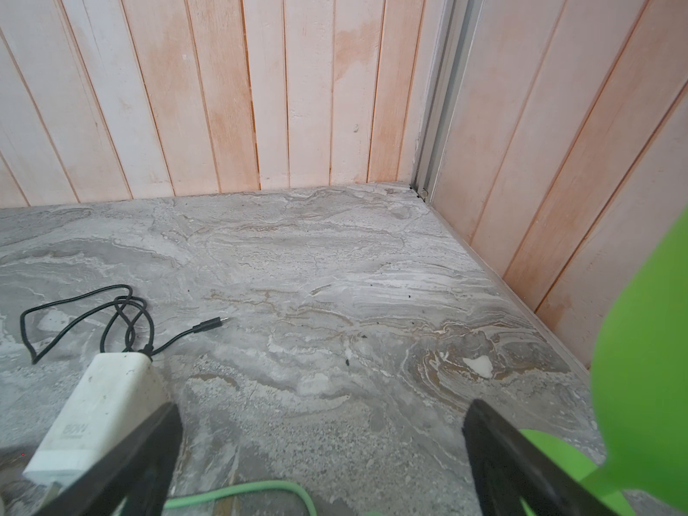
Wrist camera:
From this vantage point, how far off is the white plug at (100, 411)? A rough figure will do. 0.13 meters.
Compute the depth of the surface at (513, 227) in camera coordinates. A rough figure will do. 0.37 meters.
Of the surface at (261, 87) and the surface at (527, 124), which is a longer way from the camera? The surface at (261, 87).
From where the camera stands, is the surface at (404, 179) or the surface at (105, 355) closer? The surface at (105, 355).
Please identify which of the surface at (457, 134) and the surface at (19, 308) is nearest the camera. The surface at (19, 308).
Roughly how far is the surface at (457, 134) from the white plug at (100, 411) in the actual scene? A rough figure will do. 0.49 meters.
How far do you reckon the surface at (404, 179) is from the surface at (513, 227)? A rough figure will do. 0.21 meters.
